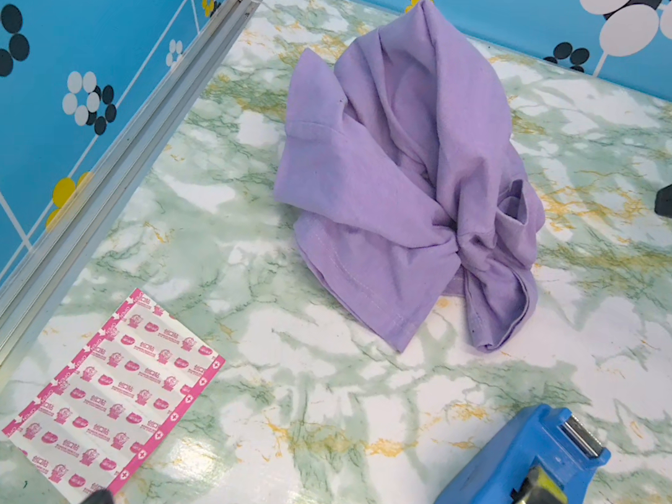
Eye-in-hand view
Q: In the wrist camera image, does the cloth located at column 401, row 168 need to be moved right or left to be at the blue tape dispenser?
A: right
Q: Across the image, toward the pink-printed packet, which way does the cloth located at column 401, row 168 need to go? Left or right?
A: left
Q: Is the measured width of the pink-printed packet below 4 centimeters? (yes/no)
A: no
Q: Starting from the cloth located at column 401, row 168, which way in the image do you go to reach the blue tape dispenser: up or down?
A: down
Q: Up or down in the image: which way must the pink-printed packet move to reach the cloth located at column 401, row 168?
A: up
